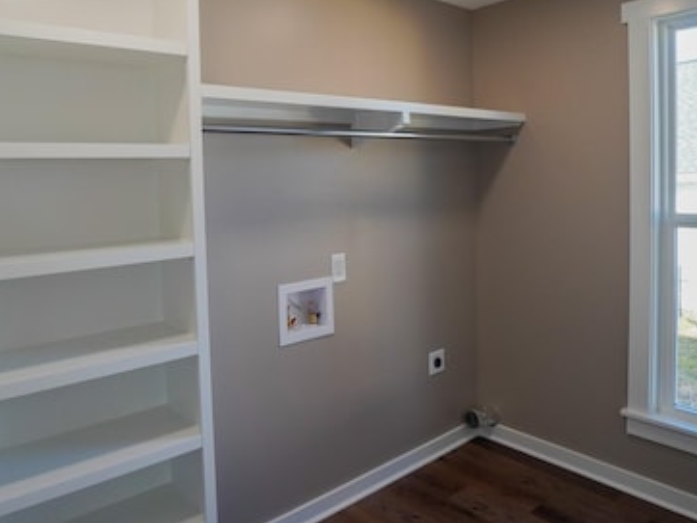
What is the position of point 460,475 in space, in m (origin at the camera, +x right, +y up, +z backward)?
(0.55, -1.06, -2.93)

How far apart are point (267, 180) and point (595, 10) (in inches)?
69.1

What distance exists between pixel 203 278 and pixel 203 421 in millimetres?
454

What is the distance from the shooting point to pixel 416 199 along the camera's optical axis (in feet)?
9.35

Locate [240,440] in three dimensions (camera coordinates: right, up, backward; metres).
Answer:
(-0.44, -0.71, -2.24)

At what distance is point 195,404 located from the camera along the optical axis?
70.0 inches

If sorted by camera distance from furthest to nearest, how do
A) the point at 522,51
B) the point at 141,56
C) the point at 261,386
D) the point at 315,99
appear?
the point at 522,51 → the point at 261,386 → the point at 315,99 → the point at 141,56

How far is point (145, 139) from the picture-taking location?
6.06 ft

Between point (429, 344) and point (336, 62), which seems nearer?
point (336, 62)

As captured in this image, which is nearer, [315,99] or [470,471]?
[315,99]

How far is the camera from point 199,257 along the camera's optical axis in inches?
66.9

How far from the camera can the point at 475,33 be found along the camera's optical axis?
3057 millimetres

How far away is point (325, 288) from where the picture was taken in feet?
8.15

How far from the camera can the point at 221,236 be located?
6.86 feet

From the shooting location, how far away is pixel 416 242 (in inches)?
113

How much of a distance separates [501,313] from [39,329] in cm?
235

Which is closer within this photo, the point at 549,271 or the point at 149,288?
the point at 149,288

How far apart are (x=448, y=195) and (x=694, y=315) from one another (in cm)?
122

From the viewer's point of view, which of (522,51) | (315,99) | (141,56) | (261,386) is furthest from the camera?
(522,51)

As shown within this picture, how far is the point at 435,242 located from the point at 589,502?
1.38 meters

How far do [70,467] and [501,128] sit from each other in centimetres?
247

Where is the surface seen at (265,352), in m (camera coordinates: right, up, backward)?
(-0.35, -0.37, -2.29)

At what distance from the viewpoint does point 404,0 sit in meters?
2.69
